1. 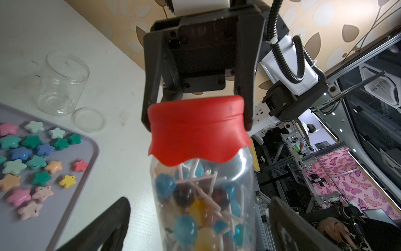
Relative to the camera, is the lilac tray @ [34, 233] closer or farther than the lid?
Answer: Closer
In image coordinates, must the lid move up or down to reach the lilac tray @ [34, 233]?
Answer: Down
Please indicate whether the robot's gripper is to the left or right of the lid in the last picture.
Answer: Right
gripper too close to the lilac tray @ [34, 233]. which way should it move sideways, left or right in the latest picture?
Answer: Right
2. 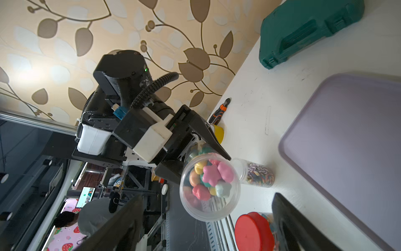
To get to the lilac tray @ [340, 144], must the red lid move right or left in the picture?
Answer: Right
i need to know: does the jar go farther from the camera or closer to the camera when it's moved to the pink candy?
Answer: Closer
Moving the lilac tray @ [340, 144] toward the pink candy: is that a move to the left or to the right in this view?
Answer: Left
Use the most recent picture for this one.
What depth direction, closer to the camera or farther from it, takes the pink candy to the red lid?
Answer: Farther
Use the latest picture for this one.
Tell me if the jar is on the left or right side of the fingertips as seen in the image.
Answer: Right
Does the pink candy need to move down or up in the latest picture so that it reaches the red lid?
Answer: Down
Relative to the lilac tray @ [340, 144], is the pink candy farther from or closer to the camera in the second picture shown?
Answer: Closer
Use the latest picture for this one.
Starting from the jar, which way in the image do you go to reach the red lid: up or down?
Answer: Down
